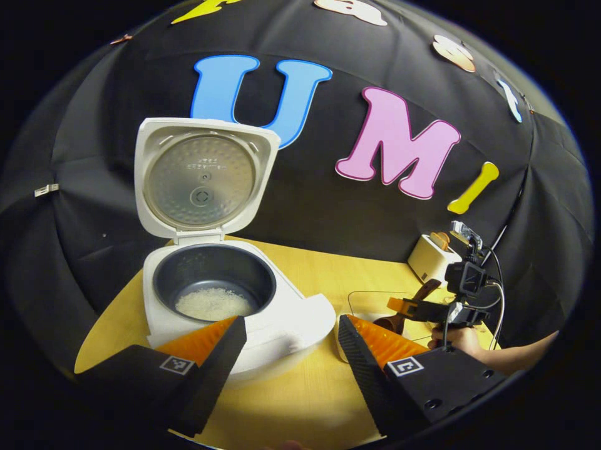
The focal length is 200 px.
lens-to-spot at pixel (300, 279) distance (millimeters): 570
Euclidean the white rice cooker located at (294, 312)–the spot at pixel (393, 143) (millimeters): 500
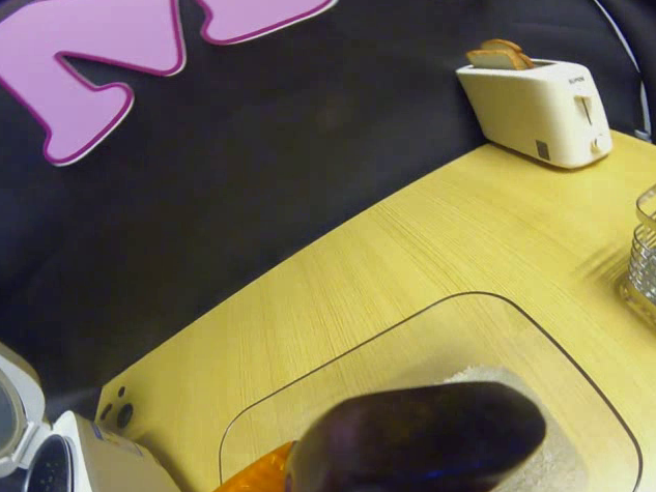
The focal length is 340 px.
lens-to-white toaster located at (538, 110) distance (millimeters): 324
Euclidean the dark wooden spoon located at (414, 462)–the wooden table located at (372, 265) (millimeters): 381
